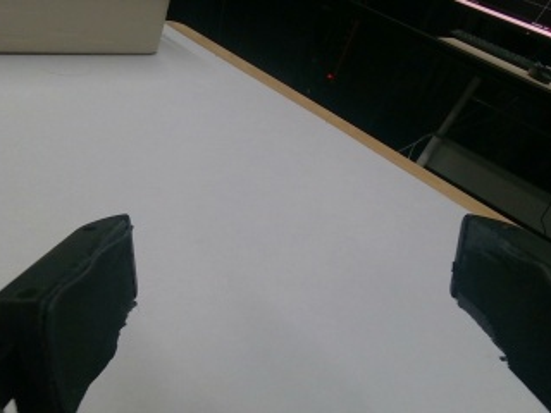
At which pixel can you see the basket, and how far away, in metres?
(37, 28), 0.340 metres

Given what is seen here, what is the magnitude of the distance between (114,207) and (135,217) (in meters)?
0.01

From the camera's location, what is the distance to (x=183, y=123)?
0.35m

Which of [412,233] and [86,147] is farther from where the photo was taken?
[412,233]

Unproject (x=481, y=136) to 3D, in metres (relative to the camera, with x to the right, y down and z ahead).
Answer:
(0.848, -0.289, 1.568)

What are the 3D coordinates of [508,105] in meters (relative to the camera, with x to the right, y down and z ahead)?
(0.905, -0.392, 1.477)

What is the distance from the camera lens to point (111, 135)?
11.55 inches

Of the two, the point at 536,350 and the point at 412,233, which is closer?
the point at 536,350

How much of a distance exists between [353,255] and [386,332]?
65 millimetres

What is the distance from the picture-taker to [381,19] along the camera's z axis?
1.07 meters

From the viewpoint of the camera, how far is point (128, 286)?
85 millimetres

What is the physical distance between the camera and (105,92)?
34.6cm

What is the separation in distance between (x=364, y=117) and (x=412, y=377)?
1.69 meters

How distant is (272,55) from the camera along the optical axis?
159.6 cm

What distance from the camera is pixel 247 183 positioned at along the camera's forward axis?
30.6 centimetres

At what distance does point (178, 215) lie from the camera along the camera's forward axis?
24.6 centimetres

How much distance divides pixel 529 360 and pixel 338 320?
0.505 ft

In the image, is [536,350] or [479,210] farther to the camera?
[479,210]
